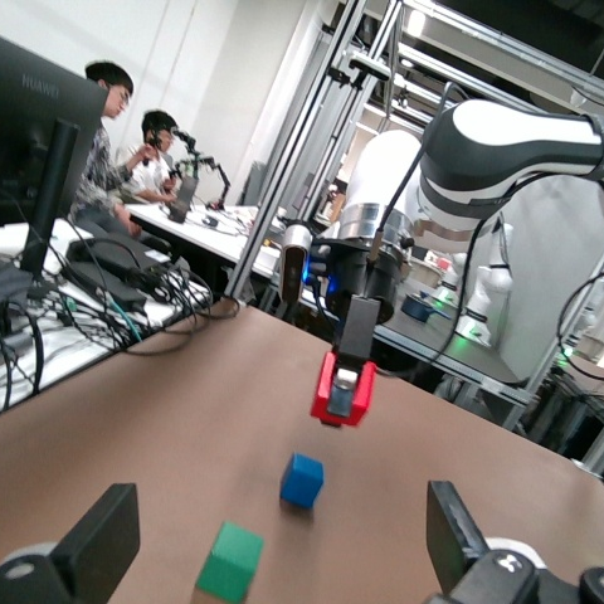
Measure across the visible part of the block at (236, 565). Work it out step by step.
Real size ≈ 5.1 cm
Edge pixels: (209, 553), (255, 573)
Size in the image = √((255 − 209)² + (573 − 553)²) = 50 px
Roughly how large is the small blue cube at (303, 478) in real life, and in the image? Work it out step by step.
Real size ≈ 6.8 cm
Edge pixels: (292, 502), (313, 458)
Size in the image = √((313 − 292)² + (502 − 458)²) = 49 px
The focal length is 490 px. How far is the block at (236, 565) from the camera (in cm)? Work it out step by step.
Distance = focal length × real size ÷ size in the image = 490 × 5.1 ÷ 50 = 50.0 cm
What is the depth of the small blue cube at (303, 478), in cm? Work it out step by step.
Distance = focal length × real size ÷ size in the image = 490 × 6.8 ÷ 49 = 68.0 cm
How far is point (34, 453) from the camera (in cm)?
57.6
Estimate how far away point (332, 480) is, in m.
0.804
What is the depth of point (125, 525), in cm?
14.1
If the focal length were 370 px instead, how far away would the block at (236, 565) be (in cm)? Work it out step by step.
Distance = focal length × real size ÷ size in the image = 370 × 5.1 ÷ 50 = 37.7 cm
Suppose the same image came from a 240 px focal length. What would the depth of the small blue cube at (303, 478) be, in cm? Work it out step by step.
Distance = focal length × real size ÷ size in the image = 240 × 6.8 ÷ 49 = 33.3 cm
